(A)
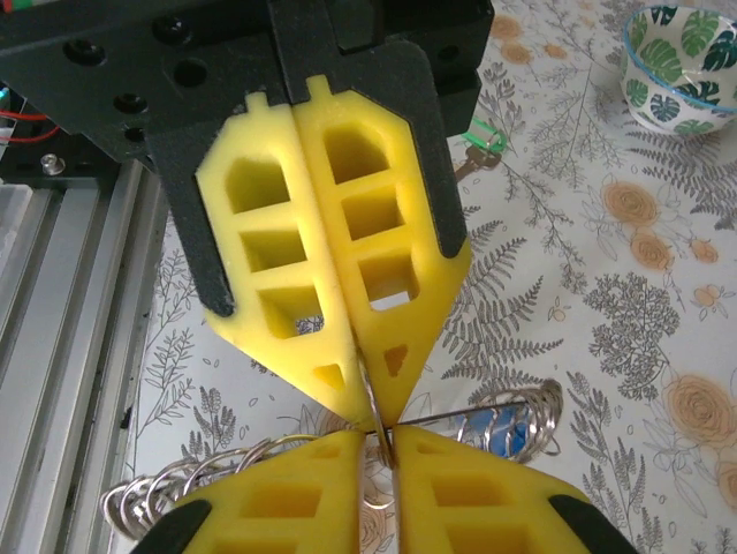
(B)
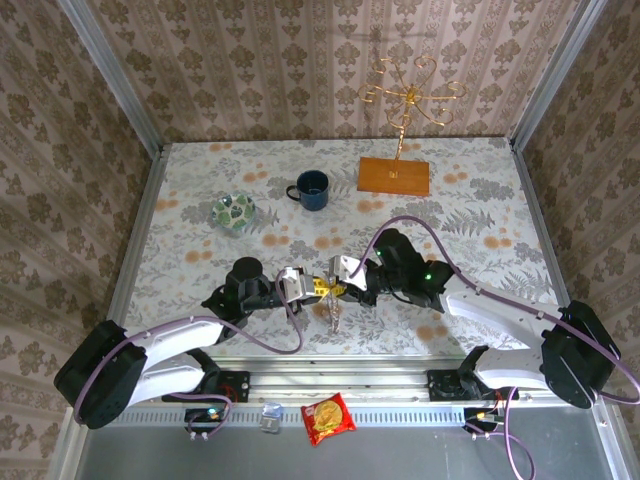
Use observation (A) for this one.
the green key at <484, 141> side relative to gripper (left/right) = Right
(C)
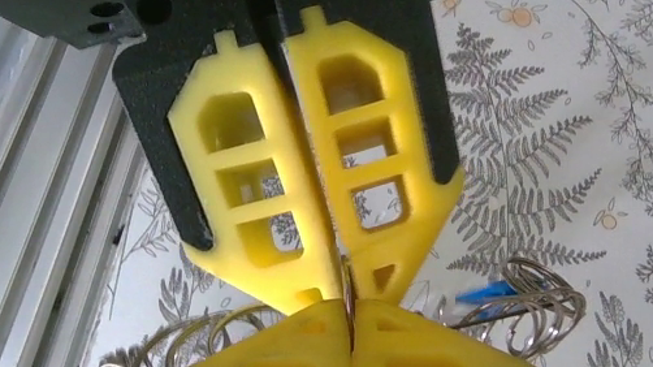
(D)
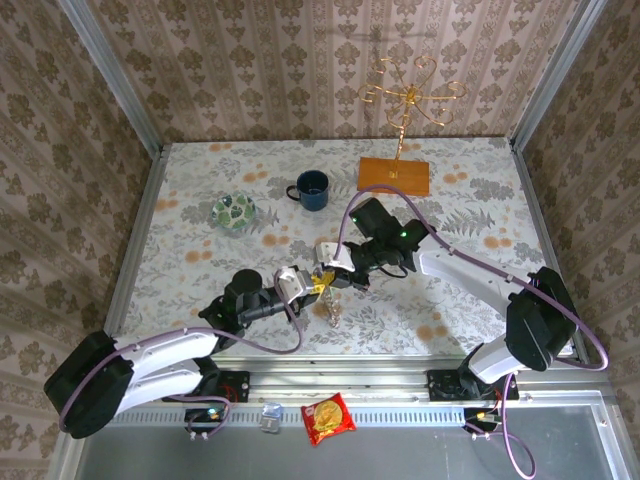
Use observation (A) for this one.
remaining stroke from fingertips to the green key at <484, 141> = 0.28 m
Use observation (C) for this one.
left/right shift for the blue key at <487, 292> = 0.07 m right
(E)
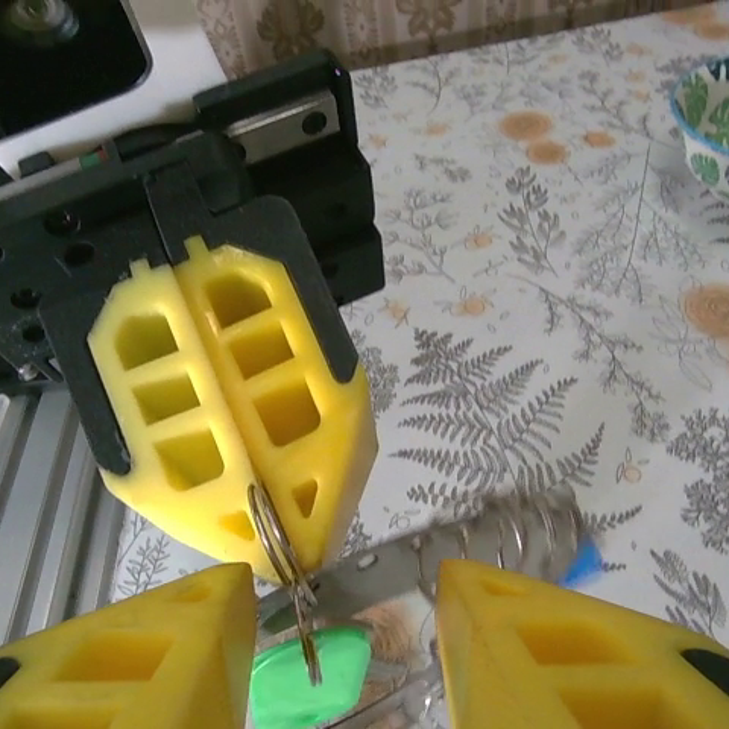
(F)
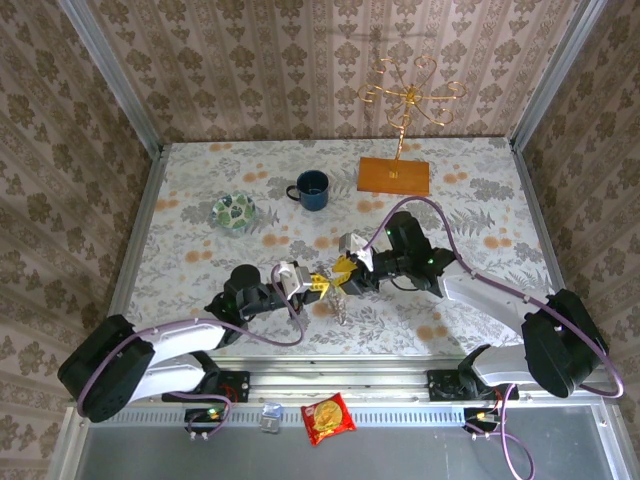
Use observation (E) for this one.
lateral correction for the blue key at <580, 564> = 0.10 m right
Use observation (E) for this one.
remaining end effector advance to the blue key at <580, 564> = 0.11 m
